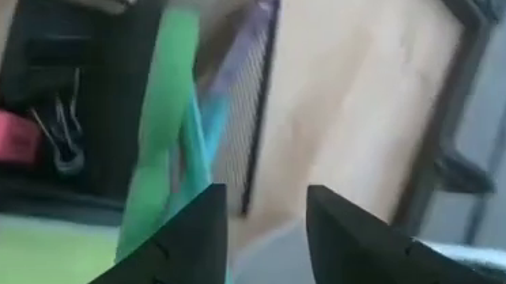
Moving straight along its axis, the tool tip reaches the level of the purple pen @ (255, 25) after 10.2 cm.
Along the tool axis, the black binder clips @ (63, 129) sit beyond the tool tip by 12.9 cm.
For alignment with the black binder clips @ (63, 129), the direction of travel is left.
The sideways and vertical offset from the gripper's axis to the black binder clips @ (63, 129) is 9.9 cm to the left and 3.1 cm down.
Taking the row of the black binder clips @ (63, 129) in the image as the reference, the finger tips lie below it.
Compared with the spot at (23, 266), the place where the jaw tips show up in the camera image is higher.
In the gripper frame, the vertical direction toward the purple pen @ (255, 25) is up.
